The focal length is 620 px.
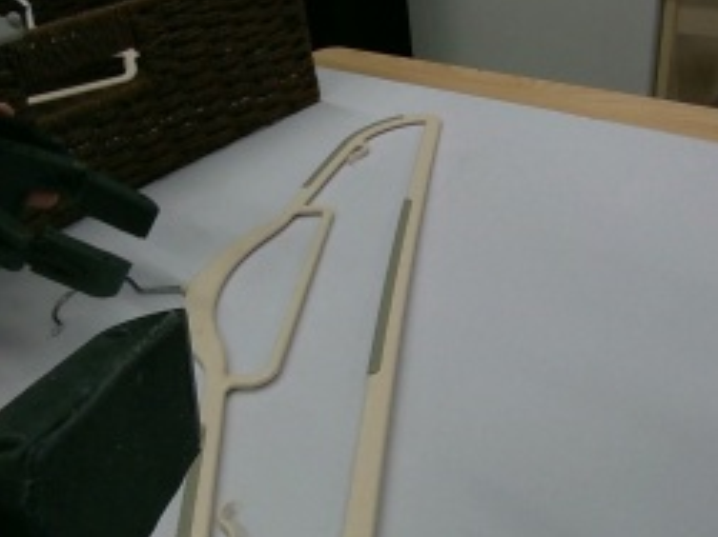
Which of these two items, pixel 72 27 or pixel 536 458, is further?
pixel 72 27

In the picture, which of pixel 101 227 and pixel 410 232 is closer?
pixel 410 232

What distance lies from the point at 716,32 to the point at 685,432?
54.49 inches

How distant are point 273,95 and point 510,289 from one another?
0.992 ft

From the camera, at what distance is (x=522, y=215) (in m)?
0.360

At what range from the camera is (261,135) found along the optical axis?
20.55 inches

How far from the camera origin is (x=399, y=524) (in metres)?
0.219

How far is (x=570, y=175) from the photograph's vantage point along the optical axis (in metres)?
0.386

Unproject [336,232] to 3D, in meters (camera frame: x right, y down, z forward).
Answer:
(-0.013, -0.022, 0.383)

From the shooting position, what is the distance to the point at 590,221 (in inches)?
13.51

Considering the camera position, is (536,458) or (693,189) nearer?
(536,458)

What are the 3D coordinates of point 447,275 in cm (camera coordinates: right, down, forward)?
(4.8, 0.4, 32.9)

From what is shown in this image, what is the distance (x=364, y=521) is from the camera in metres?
0.220

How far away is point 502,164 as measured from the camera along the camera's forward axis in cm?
41.4

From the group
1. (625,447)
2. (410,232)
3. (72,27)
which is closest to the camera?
(625,447)

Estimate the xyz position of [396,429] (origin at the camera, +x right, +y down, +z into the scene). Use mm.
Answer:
(16, 67, 254)

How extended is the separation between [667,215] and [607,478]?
178 millimetres

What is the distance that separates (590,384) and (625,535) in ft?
0.225

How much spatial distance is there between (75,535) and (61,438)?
11 millimetres

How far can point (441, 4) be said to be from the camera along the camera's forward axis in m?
1.631

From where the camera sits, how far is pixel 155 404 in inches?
3.29

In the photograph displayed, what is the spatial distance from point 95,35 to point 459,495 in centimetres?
36.6

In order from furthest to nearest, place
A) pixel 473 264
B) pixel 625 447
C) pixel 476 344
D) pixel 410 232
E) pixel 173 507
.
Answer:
pixel 410 232
pixel 473 264
pixel 476 344
pixel 173 507
pixel 625 447
